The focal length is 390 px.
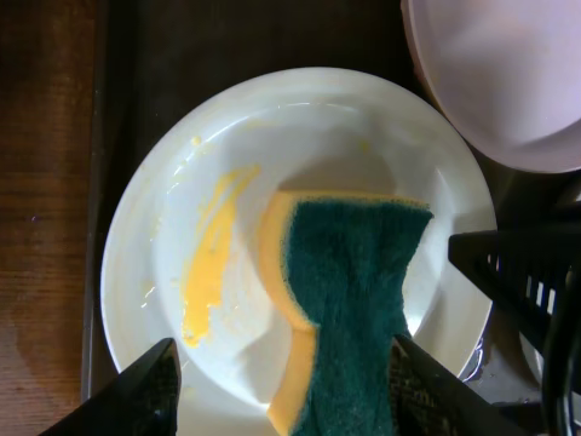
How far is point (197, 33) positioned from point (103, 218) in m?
0.089

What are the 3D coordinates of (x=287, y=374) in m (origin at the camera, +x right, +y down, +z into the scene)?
(-0.001, 0.078, 0.195)

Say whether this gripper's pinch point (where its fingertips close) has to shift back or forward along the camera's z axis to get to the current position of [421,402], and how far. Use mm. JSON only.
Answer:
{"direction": "back", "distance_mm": 22}

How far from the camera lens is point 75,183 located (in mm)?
163

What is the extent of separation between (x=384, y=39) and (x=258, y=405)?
0.194 metres

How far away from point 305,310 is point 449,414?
4.13 inches

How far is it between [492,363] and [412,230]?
133 mm

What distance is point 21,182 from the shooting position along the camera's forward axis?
0.157 meters

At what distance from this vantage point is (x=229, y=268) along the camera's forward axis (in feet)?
0.610

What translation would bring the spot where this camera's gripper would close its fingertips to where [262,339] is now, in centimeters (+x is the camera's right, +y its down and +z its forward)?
(-1.2, 2.7, 10.1)

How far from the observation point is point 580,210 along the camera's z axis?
0.600ft

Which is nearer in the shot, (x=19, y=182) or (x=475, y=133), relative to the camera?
(x=19, y=182)

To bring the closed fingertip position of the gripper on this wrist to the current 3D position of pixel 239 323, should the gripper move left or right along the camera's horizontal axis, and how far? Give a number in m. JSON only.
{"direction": "left", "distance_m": 0.023}

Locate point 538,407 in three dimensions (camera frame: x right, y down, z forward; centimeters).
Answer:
(16.2, 12.4, 25.6)

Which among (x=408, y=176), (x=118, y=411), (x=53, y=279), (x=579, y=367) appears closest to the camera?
(x=118, y=411)

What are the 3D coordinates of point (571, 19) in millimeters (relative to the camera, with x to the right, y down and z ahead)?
(157, -111, 219)

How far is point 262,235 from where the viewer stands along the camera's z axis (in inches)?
7.24

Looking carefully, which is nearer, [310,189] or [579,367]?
[579,367]

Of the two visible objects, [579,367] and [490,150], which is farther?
[490,150]

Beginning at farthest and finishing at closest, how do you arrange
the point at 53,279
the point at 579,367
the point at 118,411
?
the point at 53,279 > the point at 579,367 > the point at 118,411

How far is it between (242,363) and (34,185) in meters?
0.123

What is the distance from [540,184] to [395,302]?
0.428 ft

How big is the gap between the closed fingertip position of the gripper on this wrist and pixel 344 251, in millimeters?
74

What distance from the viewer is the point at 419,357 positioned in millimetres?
79

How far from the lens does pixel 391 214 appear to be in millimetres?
164

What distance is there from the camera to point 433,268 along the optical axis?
8.57 inches

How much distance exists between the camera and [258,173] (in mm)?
183
